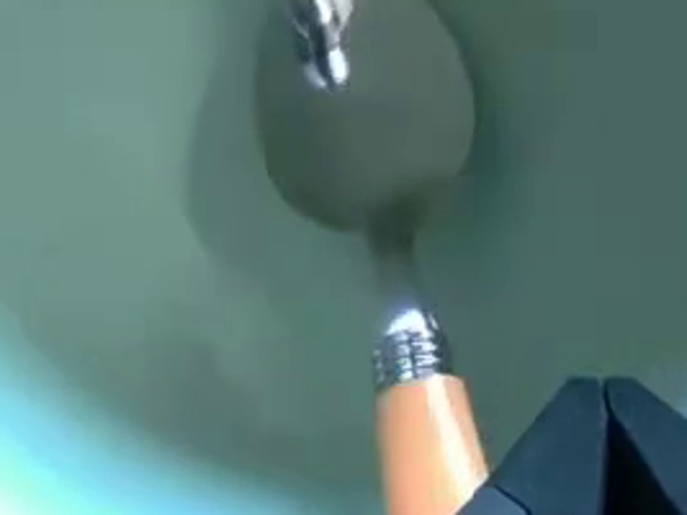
The spoon at (366, 112) or pixel (603, 261), which one's closer? Tell me briefly.

Closer: pixel (603, 261)

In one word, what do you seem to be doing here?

Grasping

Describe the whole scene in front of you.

A spoon-like utensil with an orange handle and a ribbed silver collar lies against a smooth grey-green surface, its broad rounded end looking dull and murky. A shiny metal piece pokes in at the top, and part of your dark gripper shows at the lower right. The lower left corner is lit up in bright blue-white.

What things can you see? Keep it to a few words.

A utensil, a shiny metal piece, dark gripper fingers

Checking: how far is pixel (505, 227) from my camera right now? Tell me briefly.

168 millimetres from the camera.

